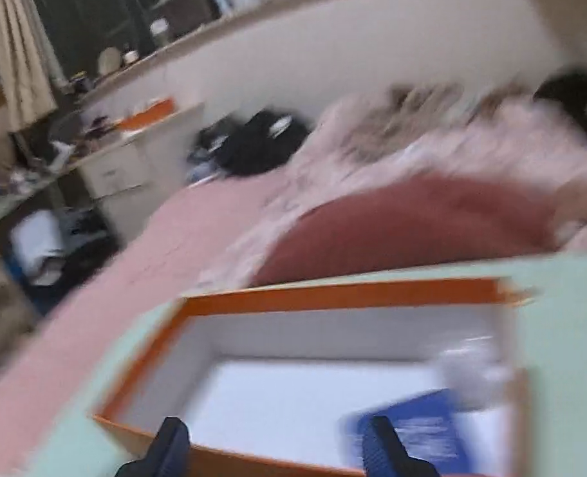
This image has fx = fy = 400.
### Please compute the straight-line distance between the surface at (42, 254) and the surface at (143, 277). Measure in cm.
Around 84.7 cm, point to point.

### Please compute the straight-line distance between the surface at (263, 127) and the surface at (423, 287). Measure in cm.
Around 123.3 cm, point to point.

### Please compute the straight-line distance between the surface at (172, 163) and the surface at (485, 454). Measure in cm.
Around 144.7 cm, point to point.

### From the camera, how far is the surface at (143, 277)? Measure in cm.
The surface at (143, 277) sits about 93.4 cm away.

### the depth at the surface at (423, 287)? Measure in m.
It's about 0.230 m away.

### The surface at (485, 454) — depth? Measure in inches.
The camera is 7.0 in from the surface at (485, 454).

